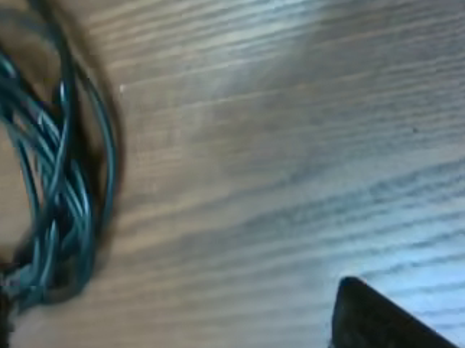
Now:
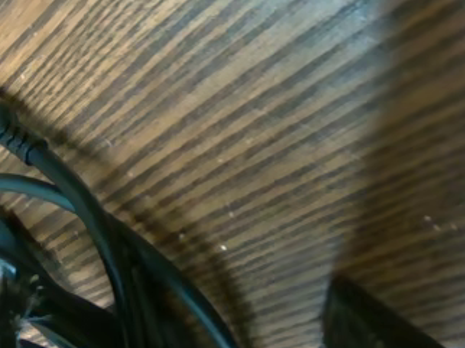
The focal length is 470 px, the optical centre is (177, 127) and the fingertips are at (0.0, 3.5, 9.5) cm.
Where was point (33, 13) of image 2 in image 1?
out of view
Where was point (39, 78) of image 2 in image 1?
out of view
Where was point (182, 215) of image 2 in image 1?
[107, 64]
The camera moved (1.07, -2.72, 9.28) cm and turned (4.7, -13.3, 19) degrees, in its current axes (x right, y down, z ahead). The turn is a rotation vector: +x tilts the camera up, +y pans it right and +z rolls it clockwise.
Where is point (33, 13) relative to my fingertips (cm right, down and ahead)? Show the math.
Same point in image 1: out of view, so can't triangulate
Depth by eye ≈ 10.9 cm
Right of the camera = (x - centre x) · depth / focal length = (33 - 177) · 10.9 / 470 = -3.3 cm
Down from the camera = (y - centre y) · depth / focal length = (13 - 127) · 10.9 / 470 = -2.6 cm
Offset = (right, down, depth) - fingertips = (-3.3, -2.6, 10.9) - (0.0, 3.5, 9.5) = (-3.3, -6.1, 1.4) cm
Between the fingers? no
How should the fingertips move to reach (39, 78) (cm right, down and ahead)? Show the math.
Same point in image 1: out of view, so can't triangulate
Depth by eye ≈ 11.5 cm
Right of the camera = (x - centre x) · depth / focal length = (39 - 177) · 11.5 / 470 = -3.4 cm
Down from the camera = (y - centre y) · depth / focal length = (78 - 127) · 11.5 / 470 = -1.2 cm
Offset = (right, down, depth) - fingertips = (-3.4, -1.2, 11.5) - (0.0, 3.5, 9.5) = (-3.4, -4.7, 2.0) cm
Between the fingers? no
